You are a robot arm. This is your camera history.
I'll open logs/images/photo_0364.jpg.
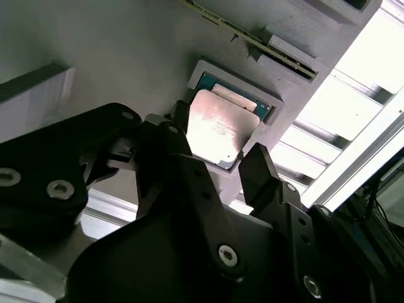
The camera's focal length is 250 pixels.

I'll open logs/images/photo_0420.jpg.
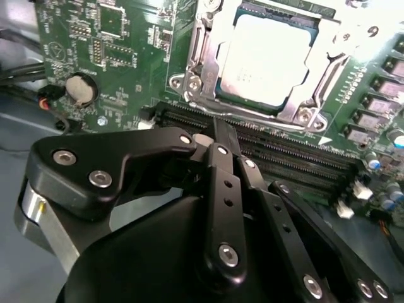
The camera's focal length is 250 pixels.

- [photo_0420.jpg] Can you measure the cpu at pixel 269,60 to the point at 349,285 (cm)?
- Around 10.9 cm.
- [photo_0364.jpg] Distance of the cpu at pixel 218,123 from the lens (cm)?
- Around 15.5 cm.
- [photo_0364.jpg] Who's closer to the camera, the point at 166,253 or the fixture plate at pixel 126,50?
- The point at 166,253.
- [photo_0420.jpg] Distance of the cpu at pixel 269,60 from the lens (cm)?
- Around 13.6 cm.
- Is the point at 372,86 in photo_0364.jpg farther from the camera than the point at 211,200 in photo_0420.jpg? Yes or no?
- Yes.
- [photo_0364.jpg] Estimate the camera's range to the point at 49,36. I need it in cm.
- Around 14.5 cm.
